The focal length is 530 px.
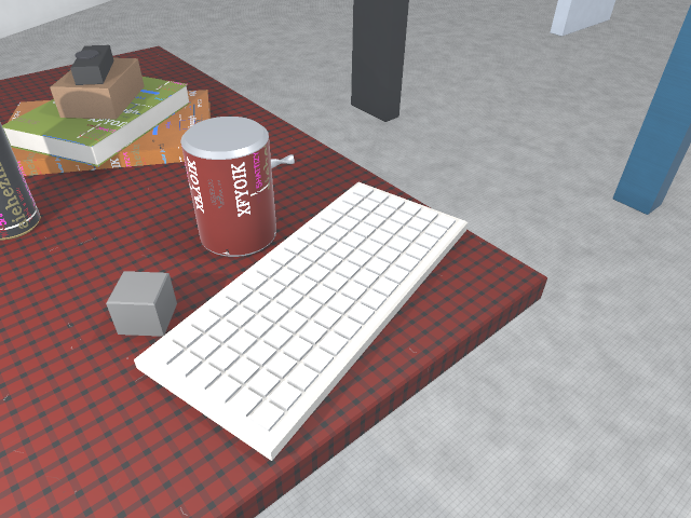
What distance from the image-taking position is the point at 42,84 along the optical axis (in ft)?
2.635

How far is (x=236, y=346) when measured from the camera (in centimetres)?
39.1

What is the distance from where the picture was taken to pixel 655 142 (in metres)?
1.540

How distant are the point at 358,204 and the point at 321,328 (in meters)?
0.178

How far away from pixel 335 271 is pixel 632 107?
2297 mm

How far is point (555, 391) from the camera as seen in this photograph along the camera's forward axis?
1135 millimetres

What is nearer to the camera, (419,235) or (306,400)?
(306,400)

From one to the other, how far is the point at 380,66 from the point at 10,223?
1.725m

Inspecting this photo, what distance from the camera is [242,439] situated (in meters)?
0.348

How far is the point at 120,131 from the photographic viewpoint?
1.984ft

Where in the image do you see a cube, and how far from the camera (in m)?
[143, 303], 0.397 m

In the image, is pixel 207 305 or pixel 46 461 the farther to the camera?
pixel 207 305

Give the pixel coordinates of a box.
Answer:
[93, 66]

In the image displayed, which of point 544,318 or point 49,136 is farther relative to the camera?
point 544,318

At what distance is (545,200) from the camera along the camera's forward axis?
5.600 feet

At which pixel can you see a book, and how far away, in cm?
(96, 133), 58.9 cm

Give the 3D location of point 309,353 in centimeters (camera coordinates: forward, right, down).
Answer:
(39.1, -2.7, 7.0)

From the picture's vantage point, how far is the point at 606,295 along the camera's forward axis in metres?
1.368

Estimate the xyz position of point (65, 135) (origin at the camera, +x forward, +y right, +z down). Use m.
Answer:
(0.584, -0.309, -0.136)

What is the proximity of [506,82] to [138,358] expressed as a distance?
2.441 m

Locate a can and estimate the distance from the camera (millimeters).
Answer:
[231,185], 443 millimeters
